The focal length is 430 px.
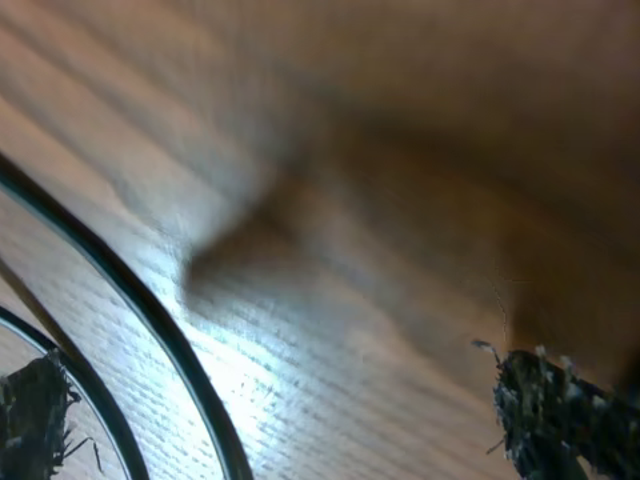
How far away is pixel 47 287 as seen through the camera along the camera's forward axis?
0.12 metres

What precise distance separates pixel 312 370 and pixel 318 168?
5.5cm

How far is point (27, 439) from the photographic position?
0.08 metres

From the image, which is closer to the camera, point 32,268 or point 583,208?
point 583,208

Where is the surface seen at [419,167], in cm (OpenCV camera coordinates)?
(2.3, -1.7, 10.3)

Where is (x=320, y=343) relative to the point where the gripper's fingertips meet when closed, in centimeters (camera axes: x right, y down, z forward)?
(1.0, -0.7, 2.3)

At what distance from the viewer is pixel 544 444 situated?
76mm

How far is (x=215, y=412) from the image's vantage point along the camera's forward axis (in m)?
0.13

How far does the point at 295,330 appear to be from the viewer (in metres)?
0.12

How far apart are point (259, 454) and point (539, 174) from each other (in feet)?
0.35

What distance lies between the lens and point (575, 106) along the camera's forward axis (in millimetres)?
97

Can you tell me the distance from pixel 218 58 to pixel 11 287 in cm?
9.7

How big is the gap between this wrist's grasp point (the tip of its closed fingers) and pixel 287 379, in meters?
0.03

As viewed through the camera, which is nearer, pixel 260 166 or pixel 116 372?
pixel 260 166

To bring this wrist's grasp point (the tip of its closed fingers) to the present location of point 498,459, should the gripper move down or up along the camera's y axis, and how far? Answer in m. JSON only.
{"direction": "down", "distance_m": 0.023}

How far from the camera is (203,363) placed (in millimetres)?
124

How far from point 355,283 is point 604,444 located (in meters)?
0.06

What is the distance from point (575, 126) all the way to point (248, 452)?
12.1 centimetres

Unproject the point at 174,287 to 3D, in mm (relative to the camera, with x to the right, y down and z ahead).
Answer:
(-42, 13, 119)

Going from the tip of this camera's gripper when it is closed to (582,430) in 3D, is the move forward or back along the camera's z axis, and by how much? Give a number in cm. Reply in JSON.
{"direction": "back", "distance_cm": 1.9}

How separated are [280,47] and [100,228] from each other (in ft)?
0.23

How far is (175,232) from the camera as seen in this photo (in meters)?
0.12

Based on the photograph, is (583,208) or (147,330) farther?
(147,330)

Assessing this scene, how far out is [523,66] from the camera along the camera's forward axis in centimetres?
9.6

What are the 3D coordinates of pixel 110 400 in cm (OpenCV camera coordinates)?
(-6.7, 5.2, 13.2)
